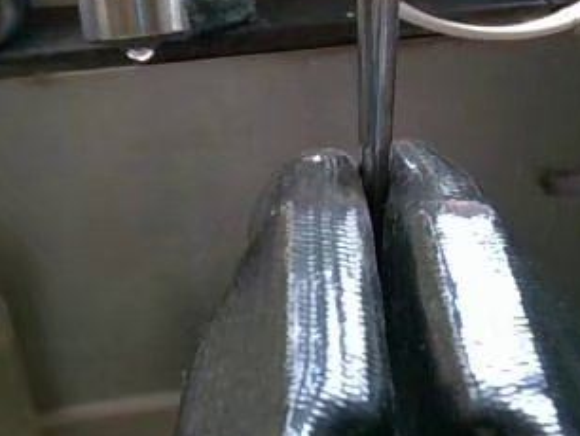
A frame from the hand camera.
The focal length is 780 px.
- quick check: pixel (258, 33) or pixel (357, 209) closer to cam?
- Pixel (357, 209)
- quick check: pixel (207, 391) or pixel (347, 173) closer to cam?
- Pixel (207, 391)
- quick check: pixel (417, 359) or pixel (247, 71) closer to cam?
- Pixel (417, 359)
- Give me the depth of pixel (524, 72).
- 38.7 centimeters
- Estimate how far pixel (247, 71) lies from pixel (258, 33) in the physical scene.
- 2.0 centimeters
- What's the as-the-crow-flies distance from pixel (207, 391) to pixel (357, 209)?
- 2.5 centimeters
- Not the pixel distance, the real one: how far is pixel (417, 359) from pixel (347, 173)?
- 2.7 centimeters
